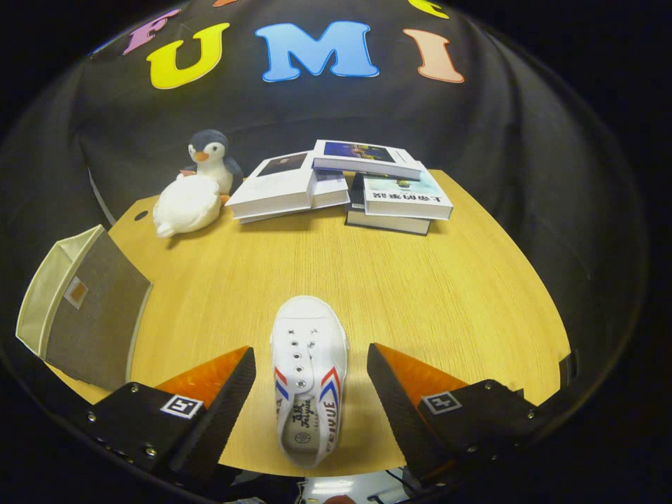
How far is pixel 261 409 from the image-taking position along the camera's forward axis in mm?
193

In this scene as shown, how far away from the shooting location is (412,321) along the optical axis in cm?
27.9

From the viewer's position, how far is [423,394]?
0.255ft

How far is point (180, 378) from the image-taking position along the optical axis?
78 mm

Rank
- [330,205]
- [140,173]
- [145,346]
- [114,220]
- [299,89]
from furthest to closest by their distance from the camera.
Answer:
[114,220]
[140,173]
[299,89]
[330,205]
[145,346]

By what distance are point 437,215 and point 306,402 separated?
37.1 centimetres

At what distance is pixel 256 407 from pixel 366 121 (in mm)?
787

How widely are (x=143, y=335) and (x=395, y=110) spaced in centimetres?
86.9

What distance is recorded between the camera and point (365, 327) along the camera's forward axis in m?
0.277

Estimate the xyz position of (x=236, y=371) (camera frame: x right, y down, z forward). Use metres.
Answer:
(-0.051, 0.073, 0.098)

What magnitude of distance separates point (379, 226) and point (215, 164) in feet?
1.349

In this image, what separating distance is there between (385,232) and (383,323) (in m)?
0.196

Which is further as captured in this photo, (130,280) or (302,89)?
(302,89)

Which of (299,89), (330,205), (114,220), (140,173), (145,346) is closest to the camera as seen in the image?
(145,346)

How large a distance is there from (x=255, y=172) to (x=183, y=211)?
0.672 feet

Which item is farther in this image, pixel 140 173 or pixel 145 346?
pixel 140 173

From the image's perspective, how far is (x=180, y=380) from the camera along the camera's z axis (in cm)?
7.7

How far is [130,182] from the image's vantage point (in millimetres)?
603

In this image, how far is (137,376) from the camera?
19.2 centimetres

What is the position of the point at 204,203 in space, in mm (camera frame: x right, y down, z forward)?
(-264, -117, 402)

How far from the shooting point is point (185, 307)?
297 millimetres

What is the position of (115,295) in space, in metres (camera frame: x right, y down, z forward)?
(-0.327, 0.072, 0.217)

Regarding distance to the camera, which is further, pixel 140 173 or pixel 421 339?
pixel 140 173
